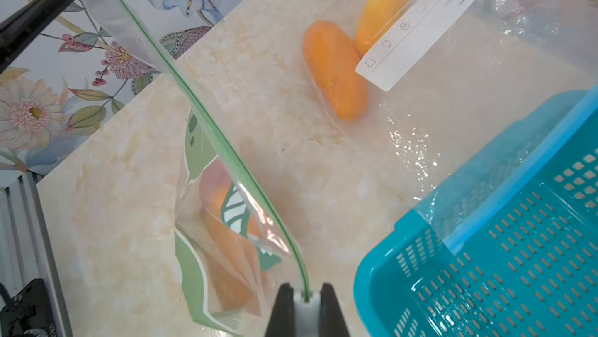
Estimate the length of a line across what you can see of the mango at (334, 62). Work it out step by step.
Physical span ≈ 14.6 cm
Edge pixels: (314, 22), (361, 116)
Span in pixels = √((361 - 314)² + (116 - 22)²) = 105 px
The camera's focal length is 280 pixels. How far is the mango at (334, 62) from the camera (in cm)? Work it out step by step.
Depth = focal length × physical span / span in pixels = 280 × 14.6 / 105 = 38.9 cm
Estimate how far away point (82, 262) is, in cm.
41.8
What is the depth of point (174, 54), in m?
0.583
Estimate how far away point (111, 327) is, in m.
0.369
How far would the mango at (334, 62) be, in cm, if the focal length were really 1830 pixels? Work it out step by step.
Depth = focal length × physical span / span in pixels = 1830 × 14.6 / 105 = 254.5 cm
